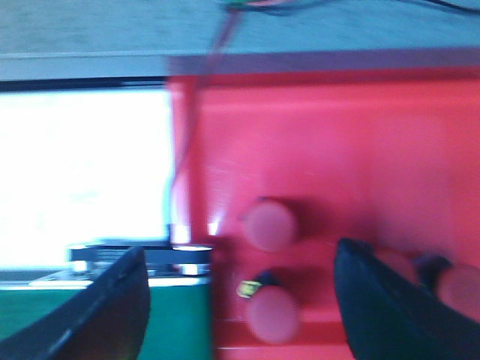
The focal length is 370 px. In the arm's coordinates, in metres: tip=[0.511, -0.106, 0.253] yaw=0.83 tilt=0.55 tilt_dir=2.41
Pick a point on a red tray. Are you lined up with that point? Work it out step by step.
Red tray: pixel (372, 151)
Spot straight below the gripper: (248, 253)
Gap right in the image ≈ 0.115 m
Gap up in the image ≈ 0.088 m
Image right, in the arm's axes = (cos(yaw), sin(yaw)) = (cos(0.83), sin(0.83)) = (0.675, 0.738)
Image up, in the arm's axes = (-sin(yaw), cos(yaw)) = (-0.738, 0.675)
Move = gap right · image right + gap up · image up = 0.115 · (0.675, 0.738) + 0.088 · (-0.738, 0.675) = (0.013, 0.144) m
Target = tip + move = (0.511, -0.106) + (0.013, 0.144) = (0.524, 0.038) m
Distance to move = √(0.013² + 0.144²) = 0.145 m
Lined up (within 0.02 m)? 0.145 ≥ 0.02, so no
